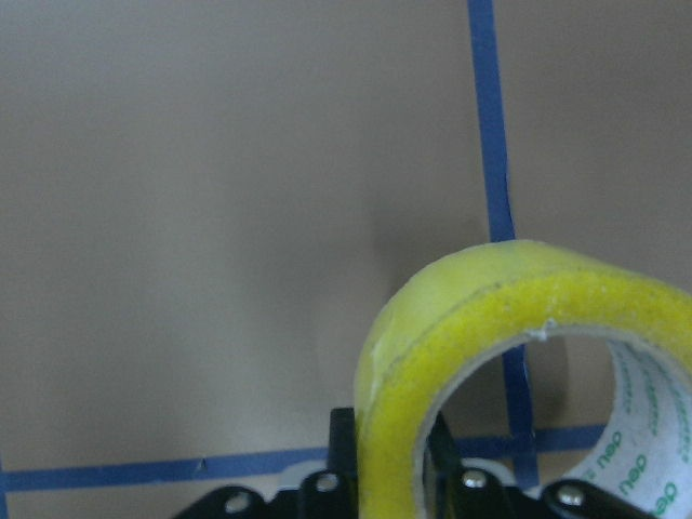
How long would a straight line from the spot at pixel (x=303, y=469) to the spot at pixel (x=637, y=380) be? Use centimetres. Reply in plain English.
Straight-line distance, the spot at pixel (x=303, y=469) to the spot at pixel (x=637, y=380): 13.6 cm.
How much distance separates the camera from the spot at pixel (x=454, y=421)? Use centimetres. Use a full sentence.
The range from the camera to the spot at pixel (x=454, y=421) is 21.3 cm.
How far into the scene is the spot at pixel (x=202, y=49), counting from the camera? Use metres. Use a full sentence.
The camera sees the spot at pixel (x=202, y=49) at a depth of 0.217 m.
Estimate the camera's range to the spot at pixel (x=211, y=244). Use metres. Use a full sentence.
The spot at pixel (x=211, y=244) sits 0.220 m from the camera.
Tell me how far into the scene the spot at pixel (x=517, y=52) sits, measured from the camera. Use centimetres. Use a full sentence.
The spot at pixel (x=517, y=52) has a depth from the camera of 20.5 cm.
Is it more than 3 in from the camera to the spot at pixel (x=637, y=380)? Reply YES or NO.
YES
